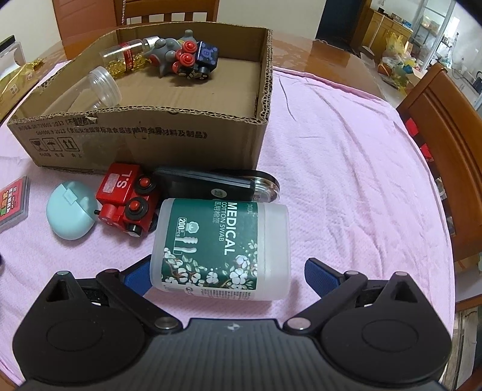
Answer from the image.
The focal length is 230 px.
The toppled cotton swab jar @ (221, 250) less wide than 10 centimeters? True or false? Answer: true
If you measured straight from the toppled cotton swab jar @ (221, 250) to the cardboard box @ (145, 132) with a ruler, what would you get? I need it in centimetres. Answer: 9.3 centimeters
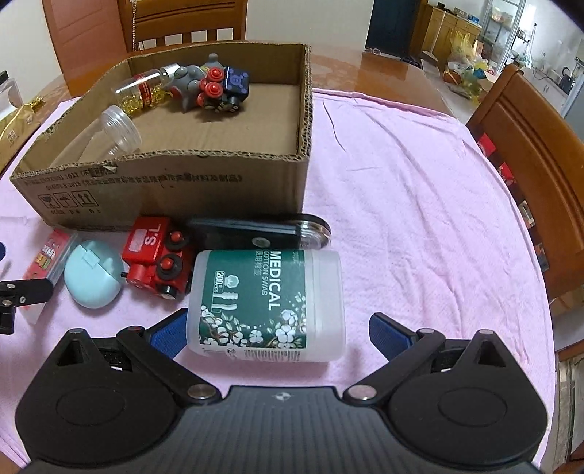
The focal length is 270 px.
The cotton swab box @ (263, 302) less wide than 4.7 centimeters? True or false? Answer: false
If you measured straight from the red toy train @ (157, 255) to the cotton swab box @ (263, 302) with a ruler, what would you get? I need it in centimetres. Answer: 8.0 centimeters
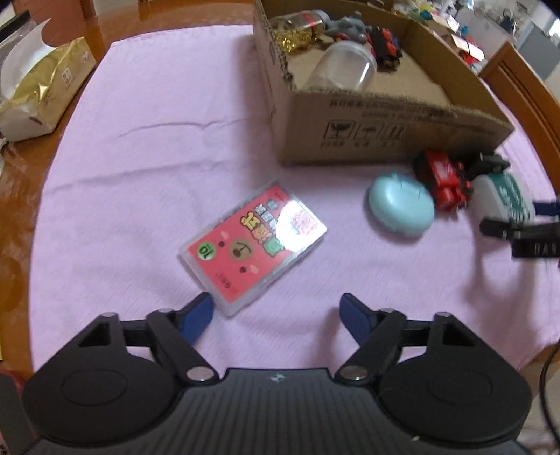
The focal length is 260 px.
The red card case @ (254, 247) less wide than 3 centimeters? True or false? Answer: false
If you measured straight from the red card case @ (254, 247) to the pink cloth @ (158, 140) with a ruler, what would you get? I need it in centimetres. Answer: 12.8 centimeters
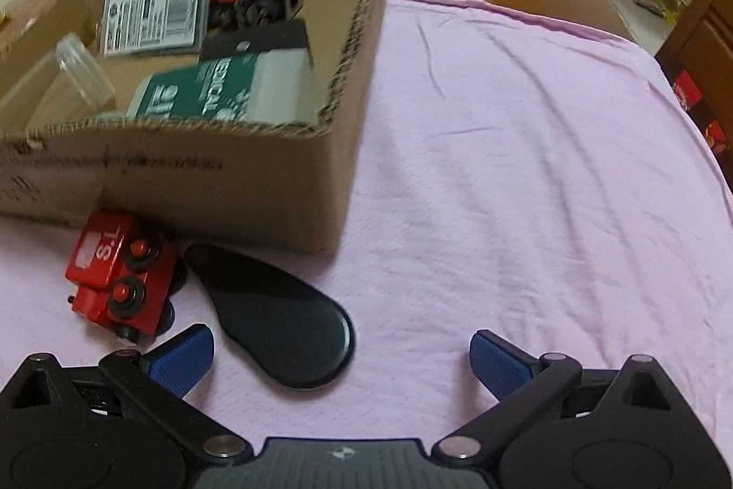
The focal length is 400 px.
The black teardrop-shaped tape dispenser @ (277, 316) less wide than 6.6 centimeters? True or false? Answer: true
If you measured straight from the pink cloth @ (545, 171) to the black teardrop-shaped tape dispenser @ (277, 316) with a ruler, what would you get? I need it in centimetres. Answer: 15.7 centimeters
